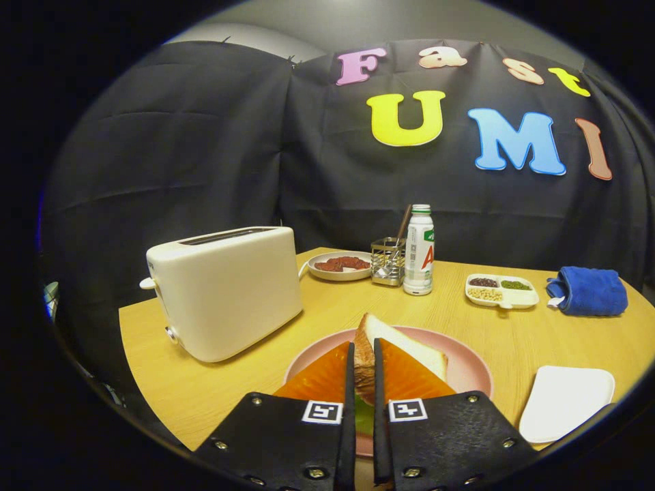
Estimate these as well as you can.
Is the distance from the camera to the toaster at pixel (224, 290) greater than the distance to the pink plate at pixel (470, 372)? Return JSON. -> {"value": true}
Given the point at (477, 165) and the point at (420, 349), return the one farther from the camera. Return JSON. -> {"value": "point at (477, 165)"}
Not the pixel distance, the real one: how far is the toaster at pixel (224, 290) from the point at (235, 207), in cm? Return JSON. -> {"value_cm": 75.1}
Does the point at (520, 198) appear closer to the camera than the point at (354, 198) in this picture? Return JSON. -> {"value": true}
Which is the far one, the point at (498, 211) or the point at (235, 207)? Return JSON. -> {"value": "point at (235, 207)"}
How much distance separates the camera from the point at (434, 189), in cm? Return JSON. -> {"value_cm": 68.9}
Quick check: how far is the point at (354, 198) from the pink plate at pixel (470, 372), in cm? Return JSON. -> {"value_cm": 78.6}
